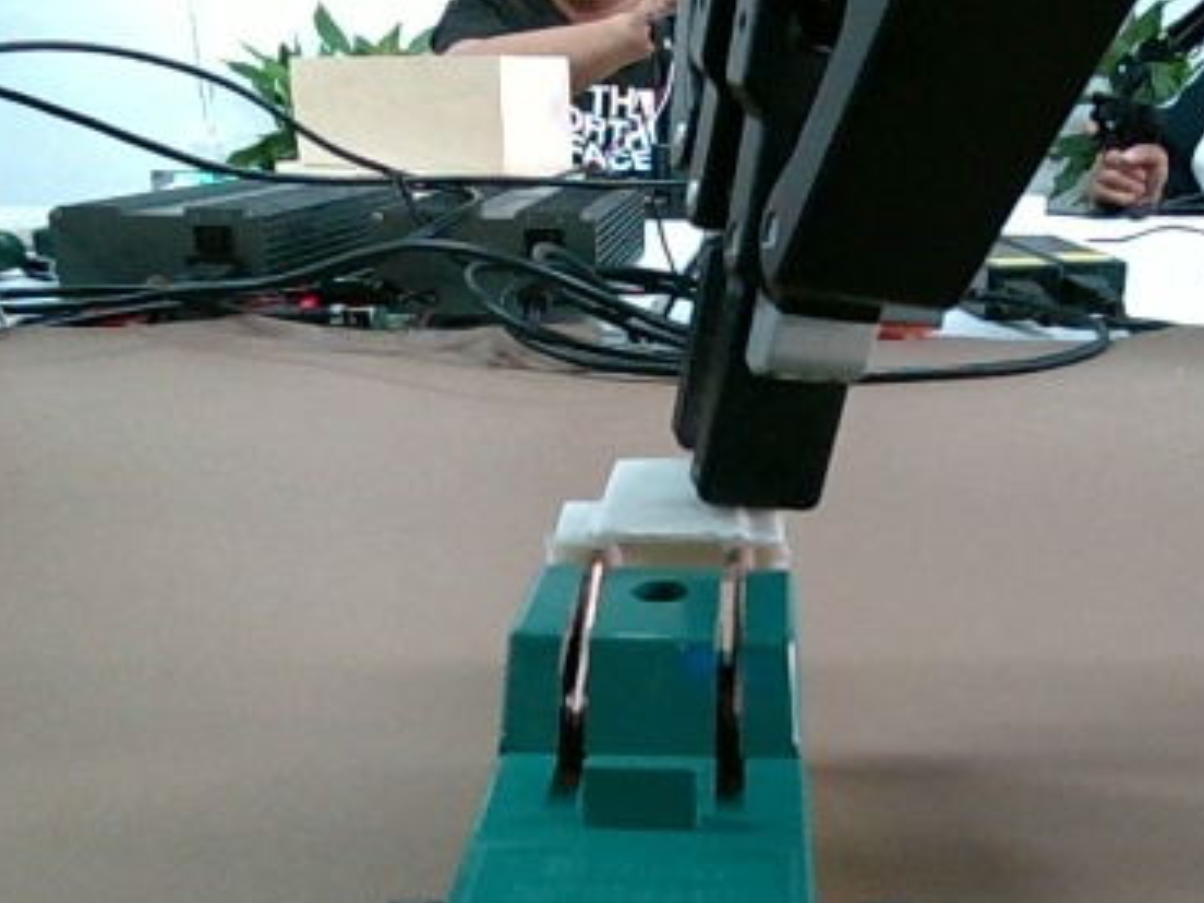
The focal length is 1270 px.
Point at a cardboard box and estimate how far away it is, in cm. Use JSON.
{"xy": [410, 112], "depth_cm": 112.0}
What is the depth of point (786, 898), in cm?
15.0
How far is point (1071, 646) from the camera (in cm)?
29.1
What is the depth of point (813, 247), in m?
0.176
